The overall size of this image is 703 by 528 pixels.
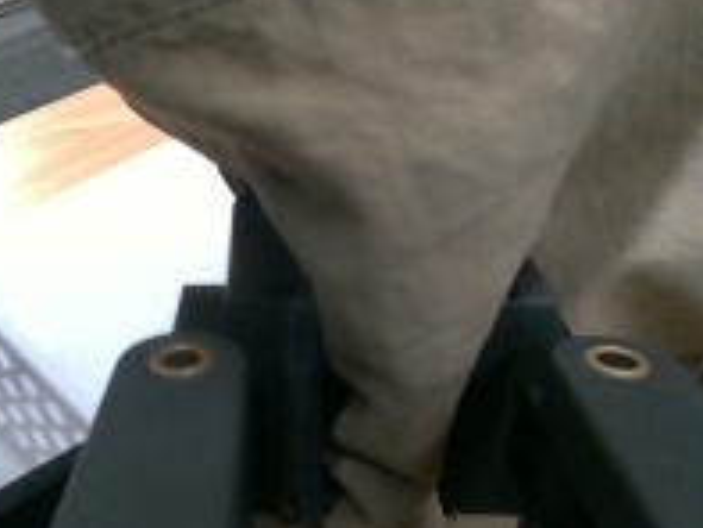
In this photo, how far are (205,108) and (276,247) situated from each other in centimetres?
2.1

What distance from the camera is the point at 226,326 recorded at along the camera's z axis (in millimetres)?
90

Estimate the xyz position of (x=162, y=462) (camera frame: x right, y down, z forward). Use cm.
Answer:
(-1.6, 1.7, 6.5)

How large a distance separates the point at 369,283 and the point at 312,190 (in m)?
0.012

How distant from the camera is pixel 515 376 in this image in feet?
0.302

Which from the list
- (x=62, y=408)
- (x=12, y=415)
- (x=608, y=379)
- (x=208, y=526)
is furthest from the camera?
(x=12, y=415)

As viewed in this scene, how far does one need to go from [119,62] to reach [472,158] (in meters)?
0.035

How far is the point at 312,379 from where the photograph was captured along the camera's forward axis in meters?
0.088

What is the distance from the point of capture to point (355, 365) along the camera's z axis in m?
0.088

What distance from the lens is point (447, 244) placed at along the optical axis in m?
0.080

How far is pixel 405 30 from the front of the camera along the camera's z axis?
0.071m

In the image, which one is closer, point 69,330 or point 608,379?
point 608,379

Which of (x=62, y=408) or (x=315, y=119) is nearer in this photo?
(x=315, y=119)

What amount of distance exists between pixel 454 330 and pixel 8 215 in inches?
15.37

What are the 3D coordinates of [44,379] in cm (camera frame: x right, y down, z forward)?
(-9.6, 3.6, 23.4)

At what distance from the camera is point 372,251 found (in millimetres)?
78

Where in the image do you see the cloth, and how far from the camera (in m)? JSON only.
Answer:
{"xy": [472, 144], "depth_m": 0.077}

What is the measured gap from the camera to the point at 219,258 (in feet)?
1.301
